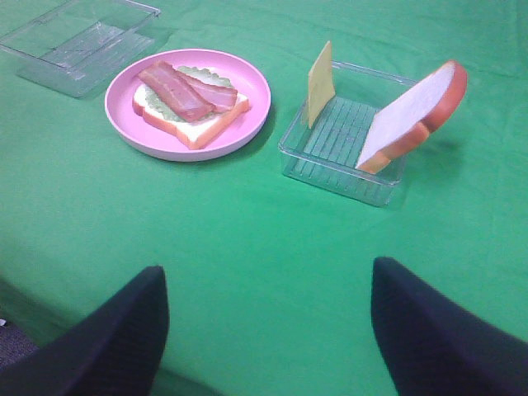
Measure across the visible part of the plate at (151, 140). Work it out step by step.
Real size ~ 20.1 cm
Edge pixels: (105, 105), (270, 105)
Size in pixels = 270 - 105 = 165 px
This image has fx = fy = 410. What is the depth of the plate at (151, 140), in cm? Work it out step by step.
Depth = focal length * real size / size in pixels = 410 * 20.1 / 165 = 49.9 cm
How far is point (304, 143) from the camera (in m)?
0.51
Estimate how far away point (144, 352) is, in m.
0.10
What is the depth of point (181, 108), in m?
0.50
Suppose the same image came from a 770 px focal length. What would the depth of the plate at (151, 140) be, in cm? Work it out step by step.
Depth = focal length * real size / size in pixels = 770 * 20.1 / 165 = 93.8 cm
